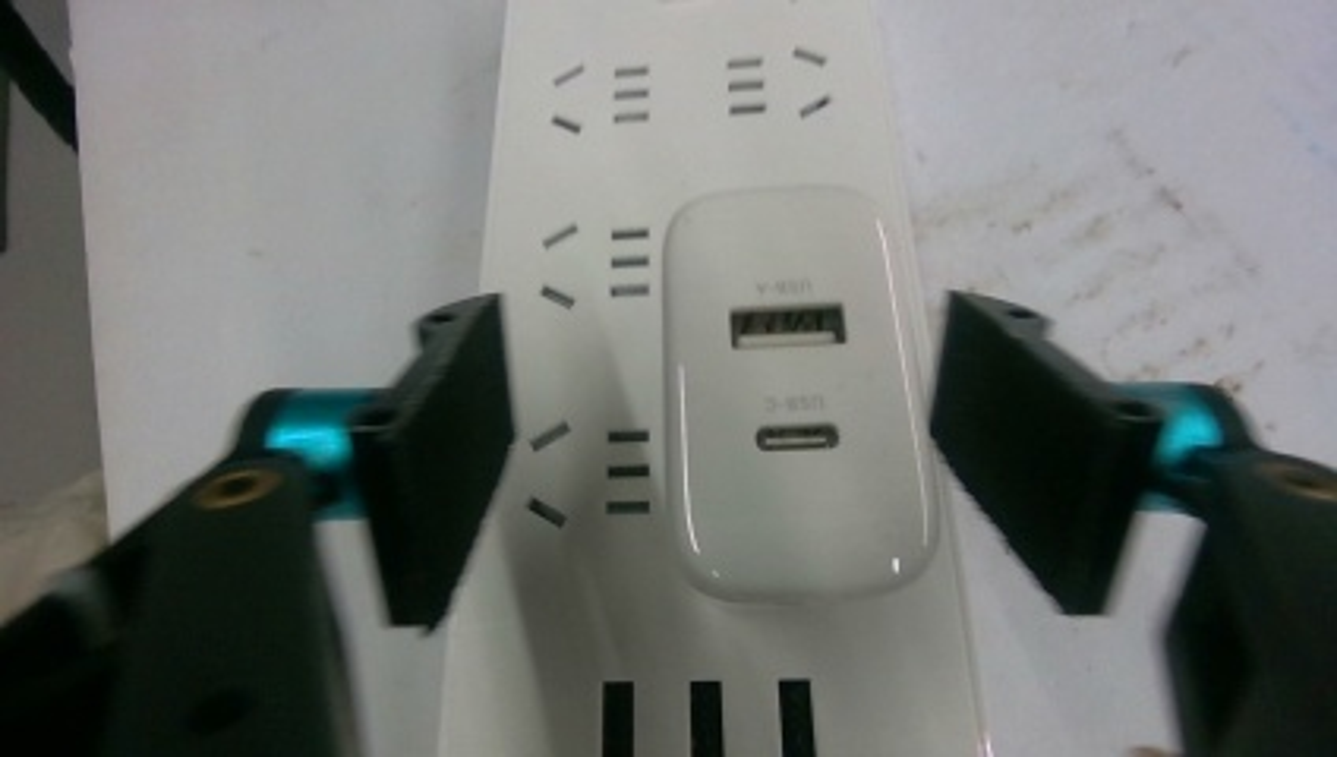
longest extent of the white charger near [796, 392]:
7.8 centimeters
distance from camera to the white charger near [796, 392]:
12.3 centimeters
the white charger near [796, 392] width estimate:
4.3 centimeters
